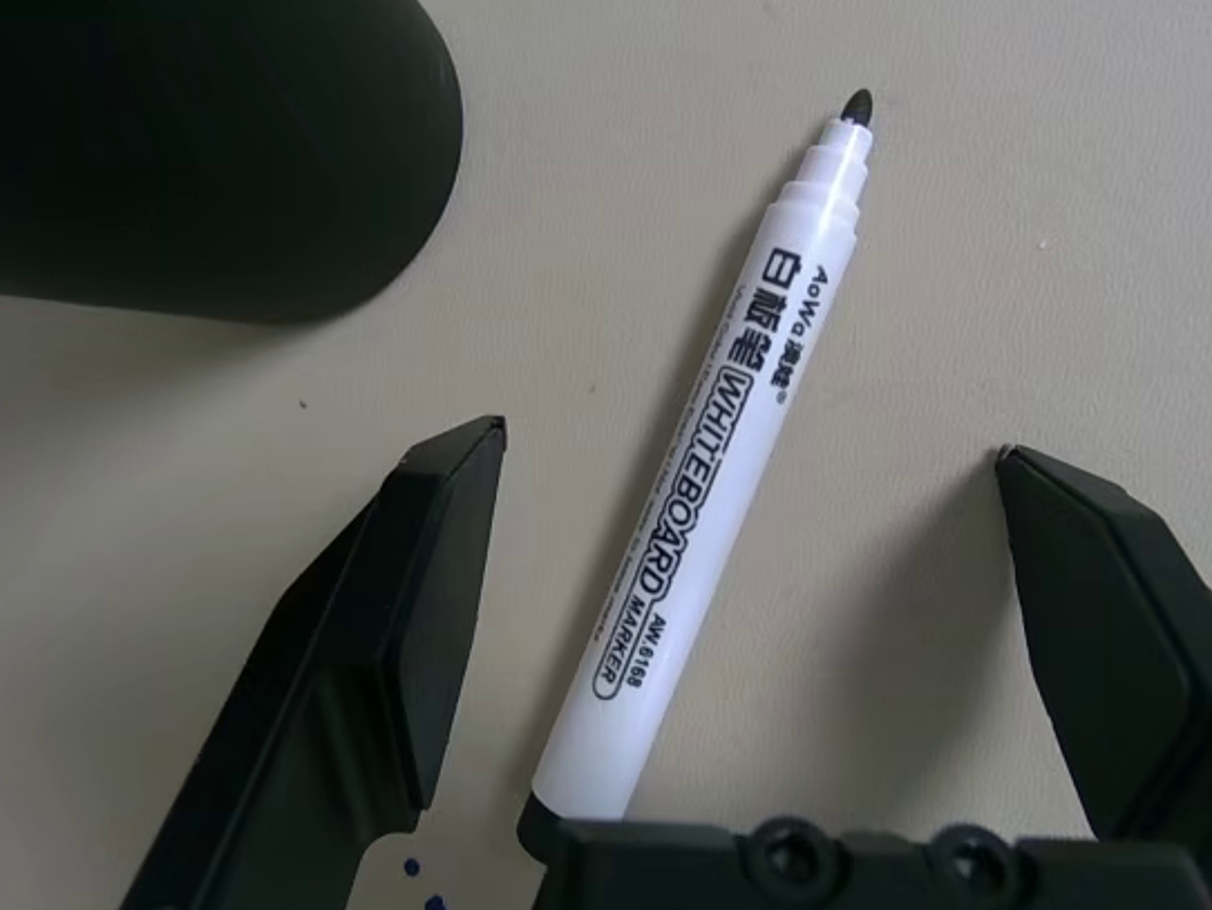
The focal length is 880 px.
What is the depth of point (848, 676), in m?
0.130
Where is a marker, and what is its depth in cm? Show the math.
Position in the image: (709, 450)
Edge pixels: (671, 443), (760, 480)
Apparent size = sqrt((760 - 671)**2 + (480 - 443)**2) = 96 px
Physical size ~ 1.4 cm
Distance from the camera = focal length * physical size / apparent size = 880 * 1.4 / 96 = 12.8 cm
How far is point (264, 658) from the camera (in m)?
0.082
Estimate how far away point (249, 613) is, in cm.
14.6
